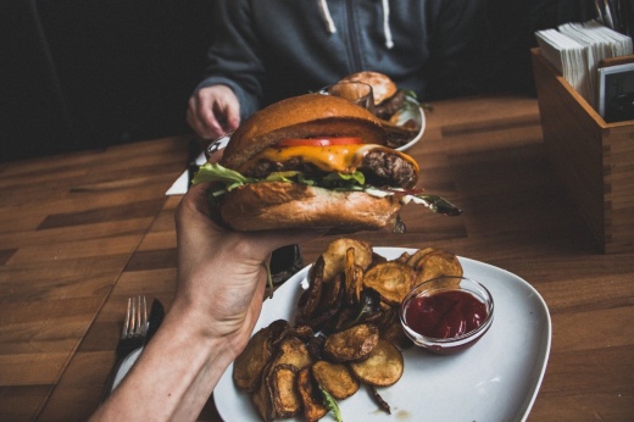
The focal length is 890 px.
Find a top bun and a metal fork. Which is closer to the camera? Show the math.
Top bun: pixel (301, 126), depth: about 53.9 cm
Metal fork: pixel (129, 336), depth: about 60.4 cm
Compare the depths: 53.9 < 60.4
Closer: top bun
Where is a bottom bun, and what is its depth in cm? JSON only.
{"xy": [305, 209], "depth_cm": 52.5}
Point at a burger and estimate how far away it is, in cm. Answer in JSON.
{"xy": [310, 170], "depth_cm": 54.1}
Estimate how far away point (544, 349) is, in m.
0.53
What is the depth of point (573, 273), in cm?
59.9
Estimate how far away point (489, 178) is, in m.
0.73
